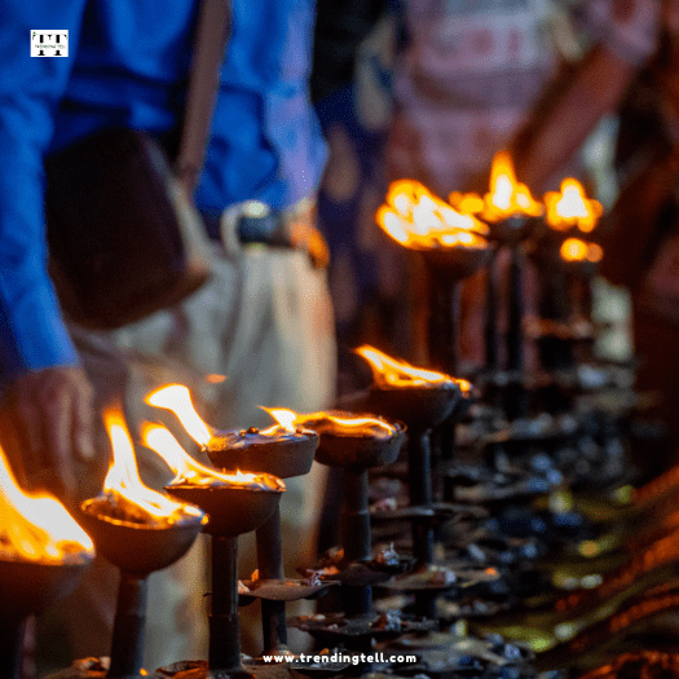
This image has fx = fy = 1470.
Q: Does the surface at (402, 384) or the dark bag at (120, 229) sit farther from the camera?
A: the dark bag at (120, 229)
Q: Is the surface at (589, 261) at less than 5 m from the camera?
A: yes
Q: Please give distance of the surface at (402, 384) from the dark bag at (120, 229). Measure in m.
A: 0.711 m
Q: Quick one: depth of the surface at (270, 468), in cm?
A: 112.3 cm
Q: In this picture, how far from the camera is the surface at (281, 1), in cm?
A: 219.7 cm
